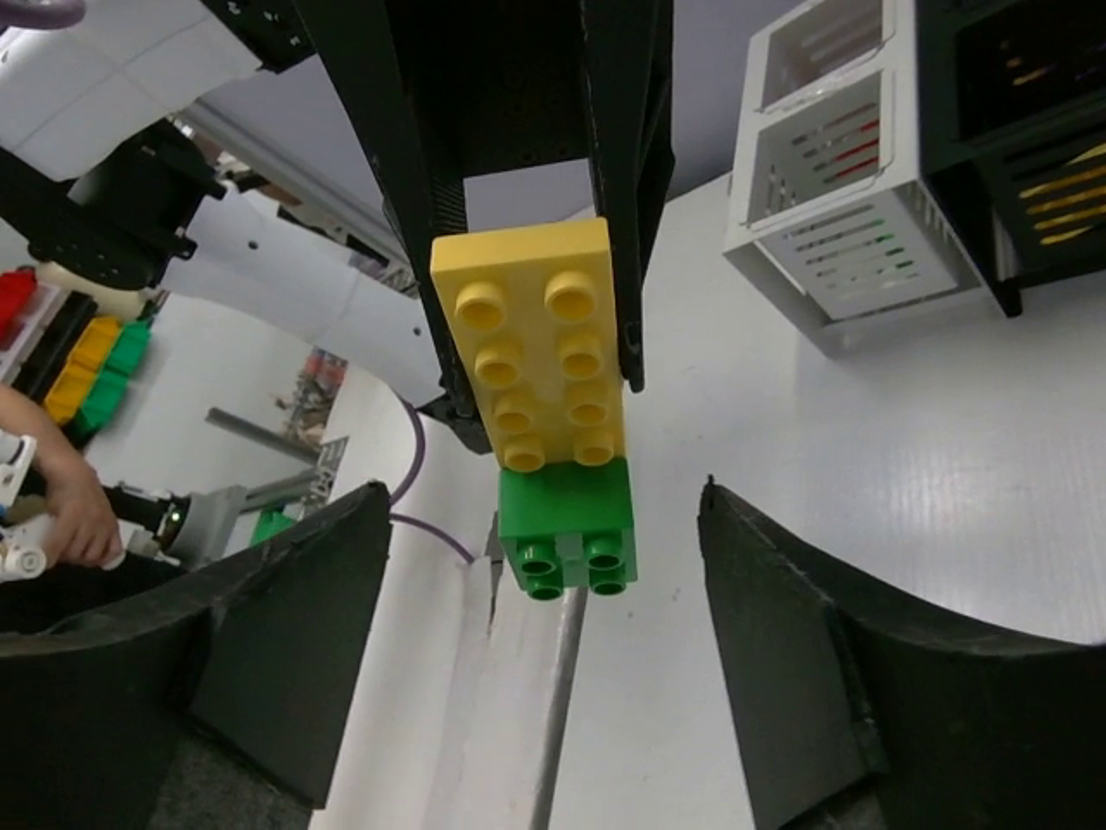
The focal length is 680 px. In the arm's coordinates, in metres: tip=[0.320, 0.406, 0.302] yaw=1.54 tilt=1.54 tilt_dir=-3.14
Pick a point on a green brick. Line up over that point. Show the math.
Green brick: at (569, 529)
Going straight down, the gripper lands at: (572, 511)
Offset right in the image ≈ -0.002 m
Offset up in the image ≈ -0.004 m
Image right, in the arm's axes = (cos(yaw), sin(yaw)) = (cos(1.54), sin(1.54)) = (0.031, 1.000)
Image up, in the arm's axes = (-sin(yaw), cos(yaw)) = (-1.000, 0.031)
Move = offset right × image right + offset up × image up = -0.002 × (0.031, 1.000) + (-0.004) × (-1.000, 0.031) = (0.004, -0.002) m
Target = tip + move = (0.320, 0.406) + (0.004, -0.002) = (0.324, 0.404) m
Length of the move = √(0.004² + (-0.002)²) = 0.004 m
Lined up to begin with (within 0.02 m)? 0.004 < 0.02, so yes
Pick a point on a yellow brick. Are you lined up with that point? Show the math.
Yellow brick: at (529, 348)
Going straight down, the gripper lands at: (572, 511)
Offset right in the image ≈ 0.022 m (as if seen from straight overhead; perspective puts the point's pixel left of the landing spot)
Offset up in the image ≈ 0.013 m
Image right, in the arm's axes = (cos(yaw), sin(yaw)) = (cos(1.54), sin(1.54)) = (0.031, 1.000)
Image up, in the arm's axes = (-sin(yaw), cos(yaw)) = (-1.000, 0.031)
Move = offset right × image right + offset up × image up = 0.022 × (0.031, 1.000) + 0.013 × (-1.000, 0.031) = (-0.012, 0.022) m
Target = tip + move = (0.320, 0.406) + (-0.012, 0.022) = (0.308, 0.428) m
Length of the move = √((-0.012)² + 0.022²) = 0.025 m
Lined up (within 0.02 m)? 0.025 ≥ 0.02, so no
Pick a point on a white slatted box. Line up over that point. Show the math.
White slatted box: at (845, 191)
Going straight down, the gripper lands at: (572, 511)
Offset right in the image ≈ 0.056 m
Offset up in the image ≈ 0.217 m
Image right, in the arm's axes = (cos(yaw), sin(yaw)) = (cos(1.54), sin(1.54)) = (0.031, 1.000)
Image up, in the arm's axes = (-sin(yaw), cos(yaw)) = (-1.000, 0.031)
Move = offset right × image right + offset up × image up = 0.056 × (0.031, 1.000) + 0.217 × (-1.000, 0.031) = (-0.215, 0.063) m
Target = tip + move = (0.320, 0.406) + (-0.215, 0.063) = (0.105, 0.469) m
Length of the move = √((-0.215)² + 0.063²) = 0.224 m
Lined up to begin with (within 0.02 m)? 0.224 ≥ 0.02, so no
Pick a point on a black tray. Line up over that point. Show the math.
Black tray: at (1020, 140)
Going straight down, the gripper lands at: (572, 511)
Offset right in the image ≈ 0.126 m
Offset up in the image ≈ 0.189 m
Image right, in the arm's axes = (cos(yaw), sin(yaw)) = (cos(1.54), sin(1.54)) = (0.031, 1.000)
Image up, in the arm's axes = (-sin(yaw), cos(yaw)) = (-1.000, 0.031)
Move = offset right × image right + offset up × image up = 0.126 × (0.031, 1.000) + 0.189 × (-1.000, 0.031) = (-0.185, 0.132) m
Target = tip + move = (0.320, 0.406) + (-0.185, 0.132) = (0.135, 0.538) m
Length of the move = √((-0.185)² + 0.132²) = 0.227 m
Lined up to begin with (within 0.02 m)? 0.227 ≥ 0.02, so no
